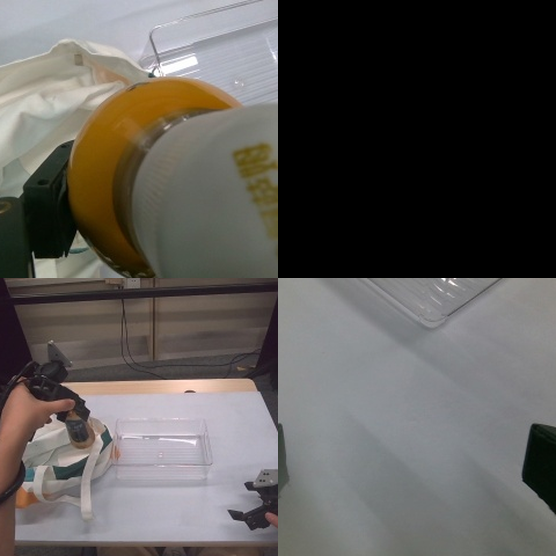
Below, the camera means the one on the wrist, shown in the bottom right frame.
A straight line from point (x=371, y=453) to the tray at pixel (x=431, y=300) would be 11.4 centimeters long.
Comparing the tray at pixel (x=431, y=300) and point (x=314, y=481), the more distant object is the tray at pixel (x=431, y=300).
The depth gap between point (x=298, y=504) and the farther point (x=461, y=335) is 4.6 centimeters.
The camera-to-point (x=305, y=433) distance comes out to 13.2 centimeters.
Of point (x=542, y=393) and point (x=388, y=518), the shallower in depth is point (x=388, y=518).
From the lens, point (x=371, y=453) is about 12.9 centimeters away.
